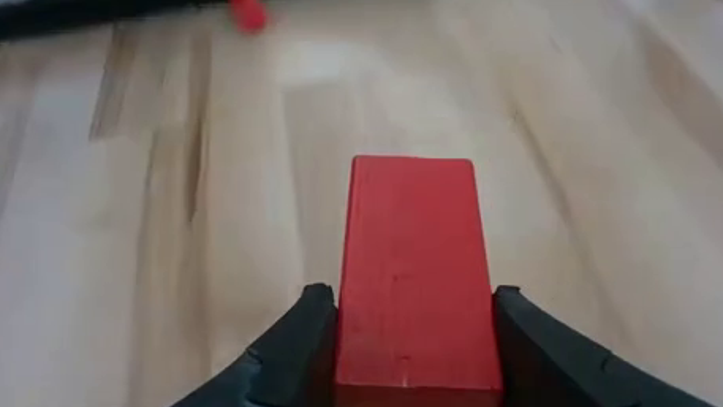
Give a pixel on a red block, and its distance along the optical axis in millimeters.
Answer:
[413, 282], 100 millimeters

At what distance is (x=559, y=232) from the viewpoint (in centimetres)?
17.6

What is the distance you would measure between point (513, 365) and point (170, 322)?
121mm

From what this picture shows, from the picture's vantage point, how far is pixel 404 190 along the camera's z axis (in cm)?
11.8

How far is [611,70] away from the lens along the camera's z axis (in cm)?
22.8

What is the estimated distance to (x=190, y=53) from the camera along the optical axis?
0.871ft

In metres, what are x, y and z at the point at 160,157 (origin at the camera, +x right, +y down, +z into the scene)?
(-0.085, -0.019, 0.218)

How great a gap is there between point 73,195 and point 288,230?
93 mm

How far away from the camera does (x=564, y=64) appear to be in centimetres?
23.4

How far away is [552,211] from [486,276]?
92 millimetres

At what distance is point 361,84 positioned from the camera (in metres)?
0.237

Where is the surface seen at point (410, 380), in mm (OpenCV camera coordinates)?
(8, 30, 86)

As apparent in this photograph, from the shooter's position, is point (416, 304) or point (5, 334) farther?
point (5, 334)

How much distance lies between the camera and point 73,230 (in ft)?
0.643

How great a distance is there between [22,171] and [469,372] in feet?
0.703

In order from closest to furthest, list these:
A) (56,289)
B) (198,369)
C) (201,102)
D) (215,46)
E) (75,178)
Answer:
(198,369)
(56,289)
(75,178)
(201,102)
(215,46)

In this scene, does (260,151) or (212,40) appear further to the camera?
(212,40)

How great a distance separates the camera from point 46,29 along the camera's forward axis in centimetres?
28.5
